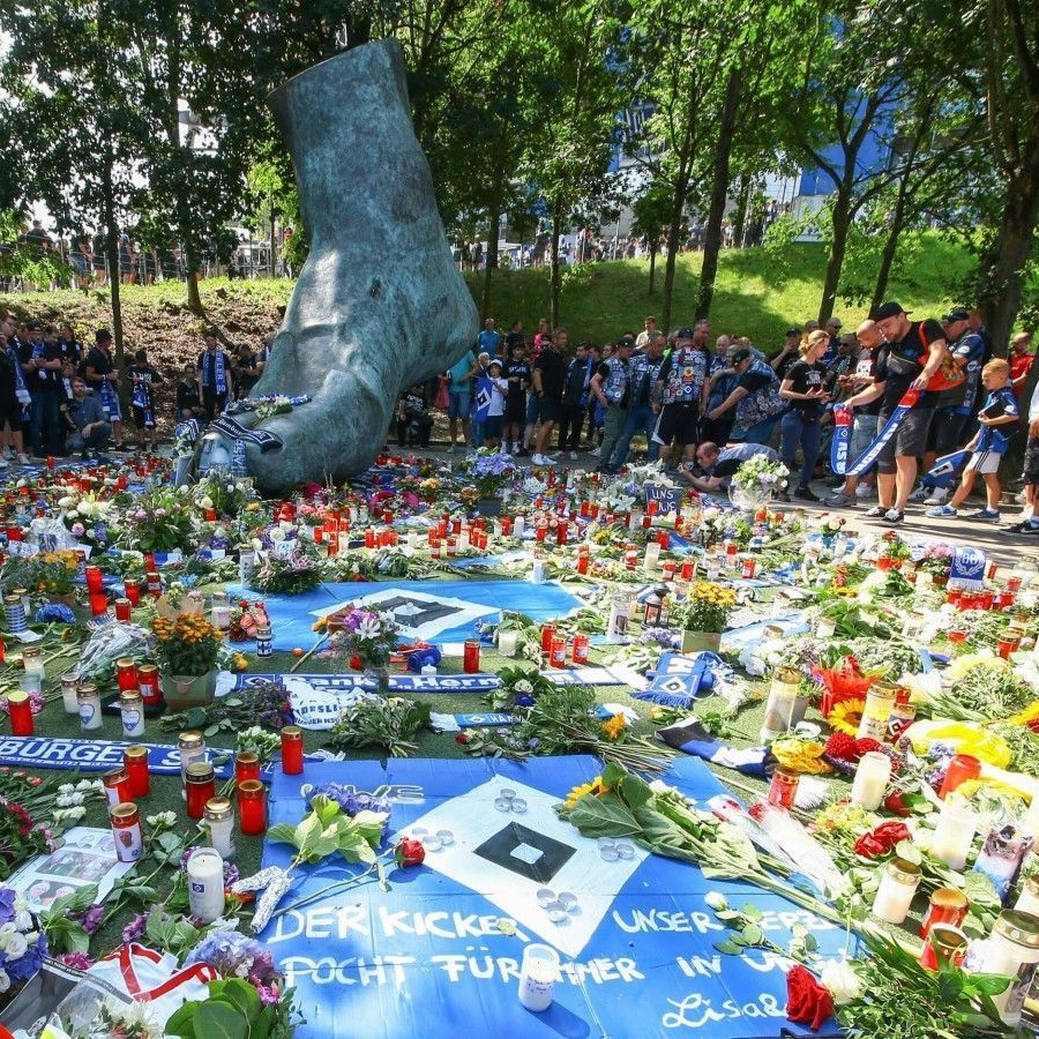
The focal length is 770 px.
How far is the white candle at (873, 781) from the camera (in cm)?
344.9
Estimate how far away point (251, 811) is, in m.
3.162
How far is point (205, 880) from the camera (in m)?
2.646
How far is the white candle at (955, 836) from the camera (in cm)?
308.8
